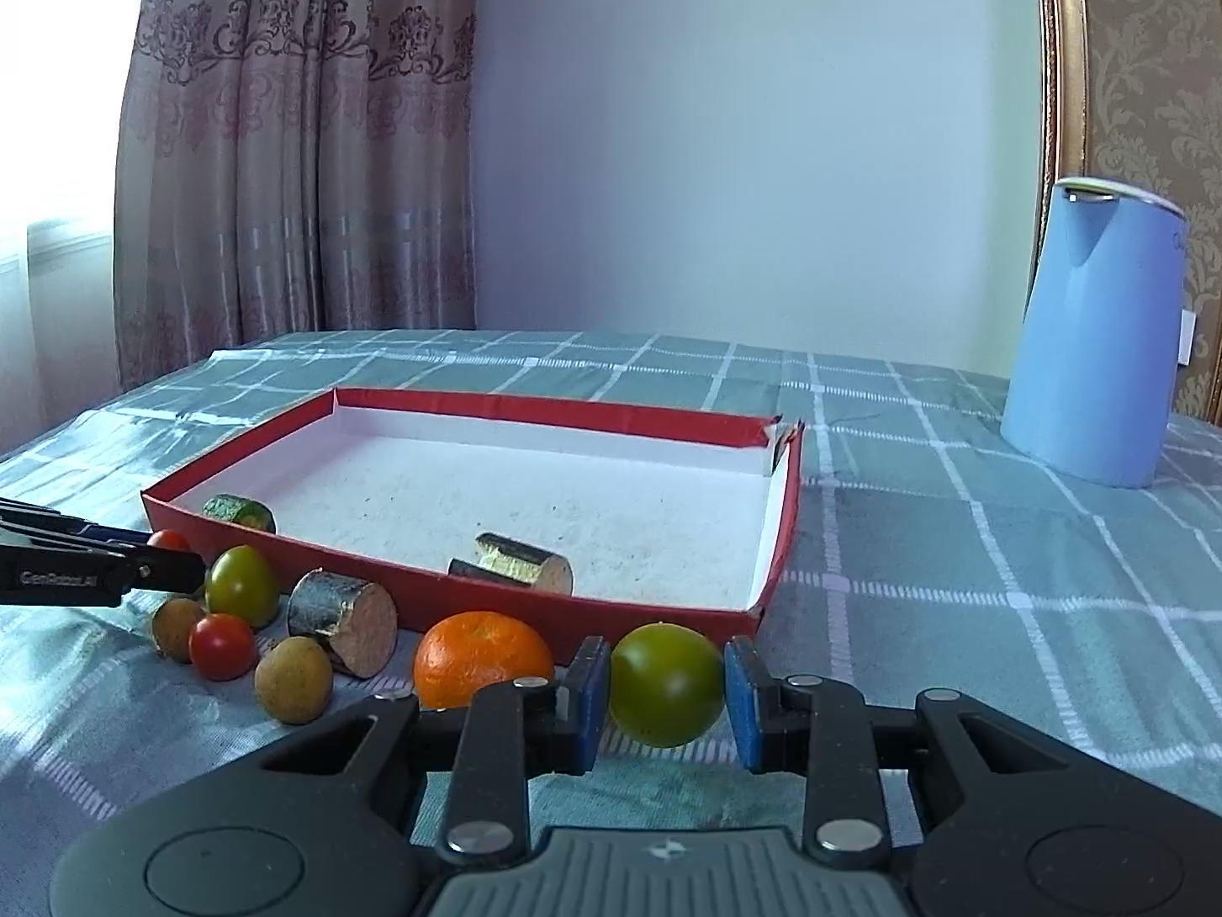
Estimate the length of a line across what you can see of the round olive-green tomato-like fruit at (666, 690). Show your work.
Actual size ≈ 2.8 cm
Opposite edges: (666, 623), (666, 747)
Size in pixels = 747 - 623 = 124 px
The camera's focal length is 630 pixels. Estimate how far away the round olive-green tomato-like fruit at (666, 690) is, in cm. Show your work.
Depth = focal length * actual size / size in pixels = 630 * 2.8 / 124 = 14.2 cm
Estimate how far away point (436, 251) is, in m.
1.34
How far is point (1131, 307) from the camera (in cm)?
35.2
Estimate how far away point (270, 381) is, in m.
0.55
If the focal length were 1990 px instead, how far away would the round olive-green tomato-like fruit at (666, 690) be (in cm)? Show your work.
Depth = focal length * actual size / size in pixels = 1990 * 2.8 / 124 = 44.9 cm
